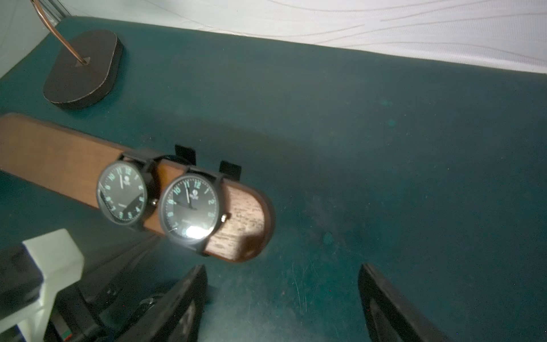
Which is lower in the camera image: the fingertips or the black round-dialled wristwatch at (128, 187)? the fingertips
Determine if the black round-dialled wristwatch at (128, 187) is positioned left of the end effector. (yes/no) yes
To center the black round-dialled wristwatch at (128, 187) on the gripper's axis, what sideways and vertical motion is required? left by 10 centimetres; up by 2 centimetres
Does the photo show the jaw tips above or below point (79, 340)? above
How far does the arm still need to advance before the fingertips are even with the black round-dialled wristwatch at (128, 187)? 4 centimetres
